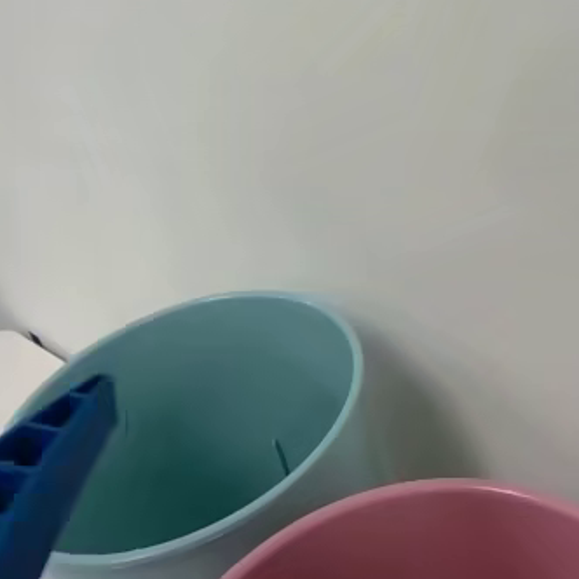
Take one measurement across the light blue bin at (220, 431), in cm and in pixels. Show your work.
Real size ≈ 15.6 cm
Opposite edges: (46, 578), (341, 321)
Size in the image = √((341 − 46)² + (578 − 321)²) = 391 px
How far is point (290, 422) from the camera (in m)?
0.387
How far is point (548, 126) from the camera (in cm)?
24.5
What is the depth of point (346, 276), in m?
0.362
